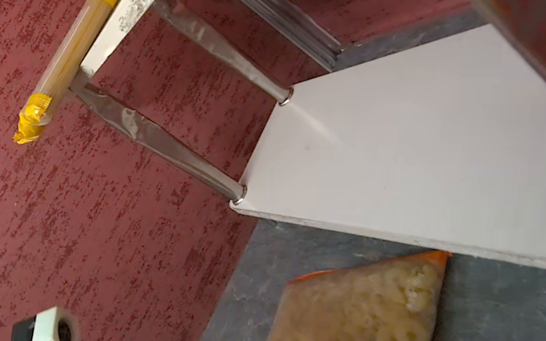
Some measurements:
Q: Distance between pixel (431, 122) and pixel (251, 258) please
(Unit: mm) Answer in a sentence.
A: In the real scene, pixel (431, 122) and pixel (251, 258) are separated by 323 millimeters, point to point.
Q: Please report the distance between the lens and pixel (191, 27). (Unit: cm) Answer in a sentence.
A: Measured from the camera, pixel (191, 27) is 59.1 centimeters away.
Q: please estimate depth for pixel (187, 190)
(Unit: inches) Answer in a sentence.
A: The depth of pixel (187, 190) is 27.9 inches.
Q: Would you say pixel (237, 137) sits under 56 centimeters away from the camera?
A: no
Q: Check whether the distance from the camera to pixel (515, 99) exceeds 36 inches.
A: no
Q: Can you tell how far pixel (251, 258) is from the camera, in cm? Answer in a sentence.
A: The camera sees pixel (251, 258) at a depth of 66.5 centimeters.
